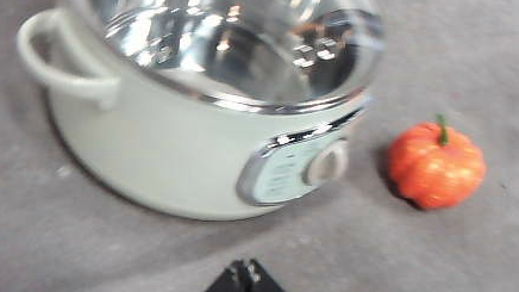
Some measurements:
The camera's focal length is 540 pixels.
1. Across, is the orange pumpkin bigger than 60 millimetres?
yep
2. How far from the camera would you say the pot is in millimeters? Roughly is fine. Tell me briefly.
The camera sees the pot at a depth of 504 millimetres.
